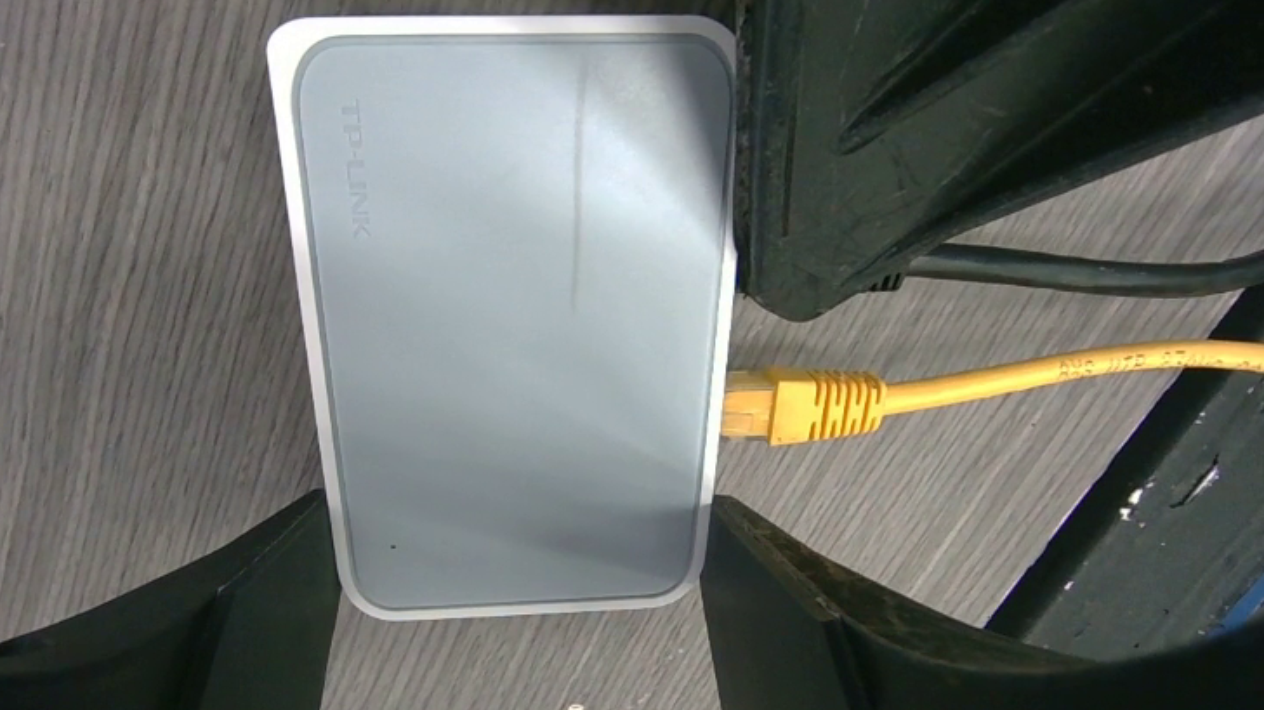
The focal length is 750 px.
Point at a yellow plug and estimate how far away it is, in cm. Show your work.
Pixel: (789, 405)
Opposite edges: (804, 370), (804, 441)
Size in pixels = 441 - 370 = 71 px
Physical size: about 1.3 cm
Distance = focal length * physical size / size in pixels = 750 * 1.3 / 71 = 13.7 cm
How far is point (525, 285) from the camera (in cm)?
11.8
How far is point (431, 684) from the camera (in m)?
0.18
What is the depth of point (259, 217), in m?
0.13
